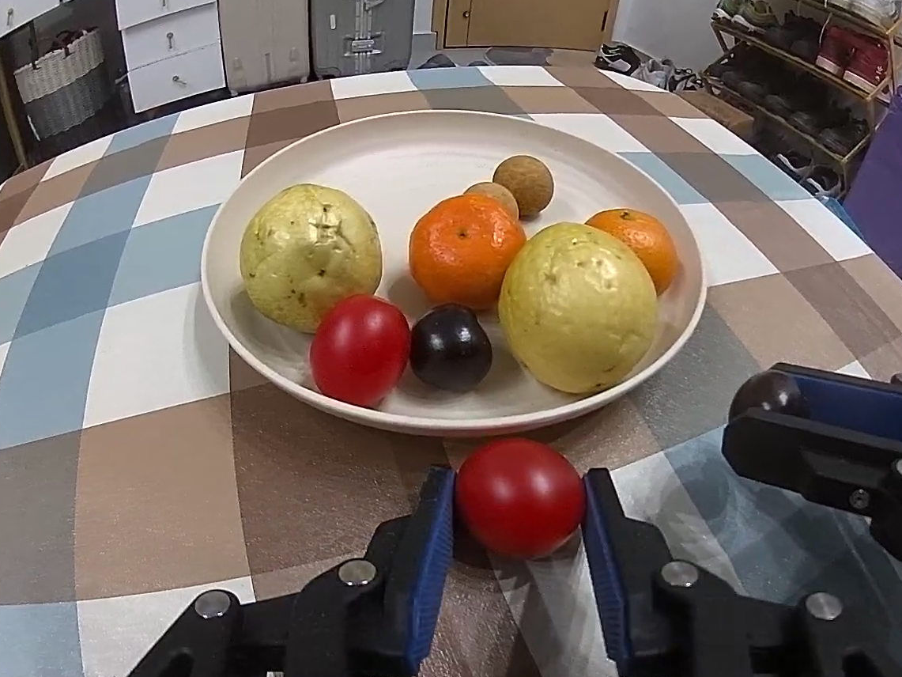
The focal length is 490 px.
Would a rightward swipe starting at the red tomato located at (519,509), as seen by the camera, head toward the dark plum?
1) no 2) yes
2)
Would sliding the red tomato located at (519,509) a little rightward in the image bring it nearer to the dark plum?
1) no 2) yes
2)
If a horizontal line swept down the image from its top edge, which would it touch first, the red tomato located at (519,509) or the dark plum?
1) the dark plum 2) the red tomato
1)
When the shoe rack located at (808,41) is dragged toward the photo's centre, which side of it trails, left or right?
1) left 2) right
2)
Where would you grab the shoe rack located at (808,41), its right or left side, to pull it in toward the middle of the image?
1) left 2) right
1)
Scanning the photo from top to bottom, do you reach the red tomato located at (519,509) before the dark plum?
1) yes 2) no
2)
